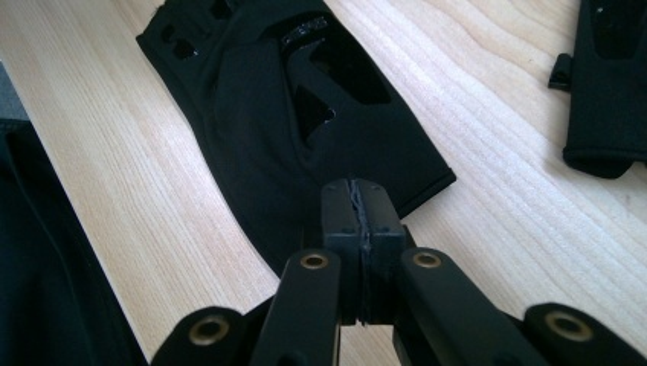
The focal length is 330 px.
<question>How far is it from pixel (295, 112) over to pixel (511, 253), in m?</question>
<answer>Best guess: 0.118 m.</answer>
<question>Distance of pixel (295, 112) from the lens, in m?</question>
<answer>It's roughly 0.161 m from the lens.</answer>
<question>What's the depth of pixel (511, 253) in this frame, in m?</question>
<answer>It's about 0.145 m away.</answer>
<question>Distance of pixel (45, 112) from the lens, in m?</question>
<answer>0.204 m or so.</answer>
